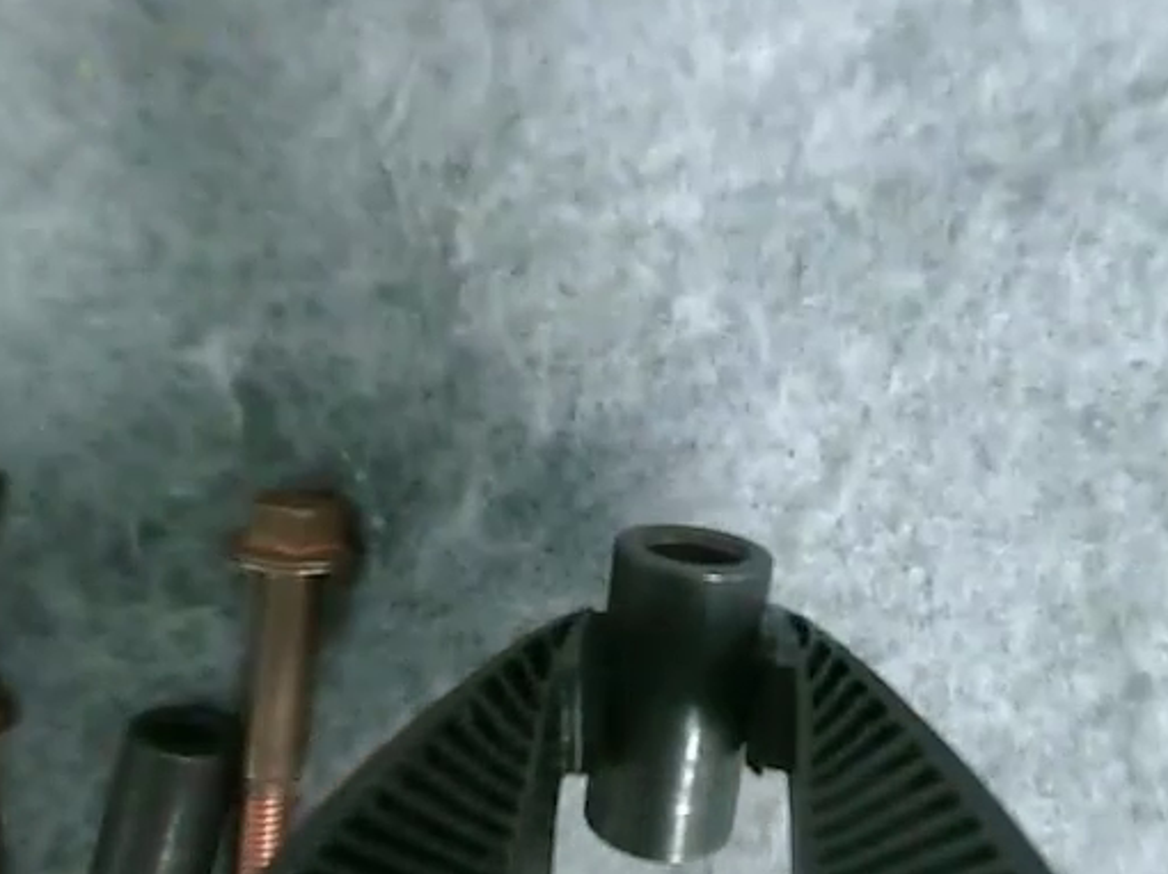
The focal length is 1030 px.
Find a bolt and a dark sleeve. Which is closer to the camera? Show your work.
Bolt: at (280, 666), depth ~ 15.9 cm
Dark sleeve: at (674, 689), depth ~ 10.9 cm
Depths: 10.9 < 15.9
Closer to the camera: dark sleeve
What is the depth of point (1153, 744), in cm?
15.1
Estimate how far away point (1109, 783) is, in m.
0.15
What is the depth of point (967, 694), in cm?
15.4
